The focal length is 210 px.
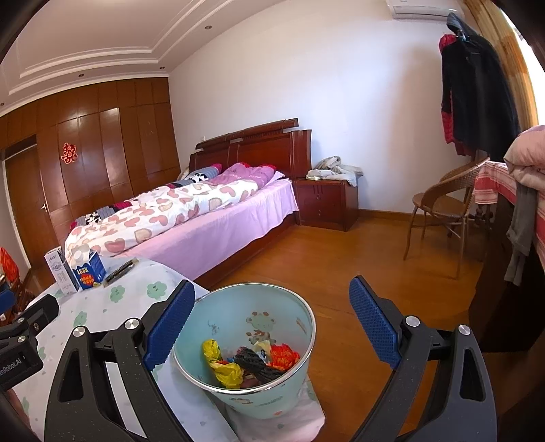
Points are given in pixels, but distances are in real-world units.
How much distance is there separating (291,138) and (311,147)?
25.4 cm

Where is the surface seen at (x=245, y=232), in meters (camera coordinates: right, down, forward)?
(-0.178, 0.069, 1.563)

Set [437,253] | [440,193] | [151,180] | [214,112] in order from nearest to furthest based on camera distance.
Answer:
[440,193] < [437,253] < [214,112] < [151,180]

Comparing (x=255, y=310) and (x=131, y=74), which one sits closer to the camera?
(x=255, y=310)

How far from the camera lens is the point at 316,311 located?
102.9 cm

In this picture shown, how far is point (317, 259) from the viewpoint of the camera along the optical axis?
4.933 feet

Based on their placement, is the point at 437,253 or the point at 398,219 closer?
the point at 437,253

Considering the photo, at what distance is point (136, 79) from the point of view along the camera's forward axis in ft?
8.524

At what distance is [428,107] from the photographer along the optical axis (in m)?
1.265

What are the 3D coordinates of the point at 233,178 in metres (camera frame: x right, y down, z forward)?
(-0.336, -0.417, 1.911)

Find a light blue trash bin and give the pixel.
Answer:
[273, 340]

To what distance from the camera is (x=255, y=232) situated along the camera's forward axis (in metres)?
1.648

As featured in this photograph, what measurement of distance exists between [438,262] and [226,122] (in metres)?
2.949

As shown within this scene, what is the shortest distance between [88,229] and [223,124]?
2.305 meters

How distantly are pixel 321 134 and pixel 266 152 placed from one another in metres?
0.626

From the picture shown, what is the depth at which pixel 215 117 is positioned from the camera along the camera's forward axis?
9.106 ft

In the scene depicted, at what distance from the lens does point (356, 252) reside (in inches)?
58.97

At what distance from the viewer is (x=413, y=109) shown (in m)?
1.370
